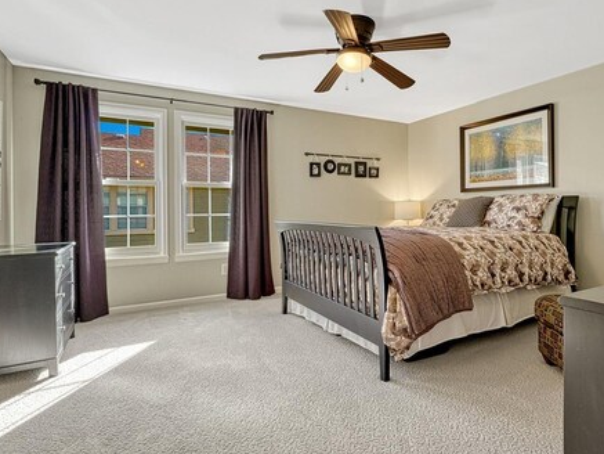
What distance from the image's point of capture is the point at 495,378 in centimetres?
226

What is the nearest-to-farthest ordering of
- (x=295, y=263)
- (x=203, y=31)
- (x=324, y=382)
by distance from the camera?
1. (x=324, y=382)
2. (x=203, y=31)
3. (x=295, y=263)

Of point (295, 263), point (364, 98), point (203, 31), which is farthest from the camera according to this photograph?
point (364, 98)

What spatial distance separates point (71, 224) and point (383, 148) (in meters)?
3.79

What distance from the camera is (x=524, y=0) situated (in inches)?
84.6

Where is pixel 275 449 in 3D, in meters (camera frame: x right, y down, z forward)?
(-0.10, 0.95, 1.76)

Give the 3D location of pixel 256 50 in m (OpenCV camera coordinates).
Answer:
(-0.35, -1.43, 3.06)

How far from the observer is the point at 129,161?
417cm

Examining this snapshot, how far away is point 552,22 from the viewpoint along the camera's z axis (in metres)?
2.40

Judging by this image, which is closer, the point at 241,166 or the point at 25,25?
the point at 25,25

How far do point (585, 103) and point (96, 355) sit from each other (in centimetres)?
458

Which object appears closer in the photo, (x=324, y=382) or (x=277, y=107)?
(x=324, y=382)

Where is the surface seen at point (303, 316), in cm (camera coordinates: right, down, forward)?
(4, 81, 363)

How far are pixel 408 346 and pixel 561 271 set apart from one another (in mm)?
1840

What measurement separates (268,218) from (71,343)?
2162 millimetres

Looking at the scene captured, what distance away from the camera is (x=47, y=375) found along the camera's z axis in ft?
8.68

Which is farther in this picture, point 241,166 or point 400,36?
point 241,166

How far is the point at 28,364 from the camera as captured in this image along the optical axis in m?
2.56

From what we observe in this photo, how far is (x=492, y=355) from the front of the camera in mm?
2595

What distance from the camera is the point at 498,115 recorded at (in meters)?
4.07

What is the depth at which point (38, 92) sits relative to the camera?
3.70 meters

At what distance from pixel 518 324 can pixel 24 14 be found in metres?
4.38

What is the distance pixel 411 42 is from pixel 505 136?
241cm
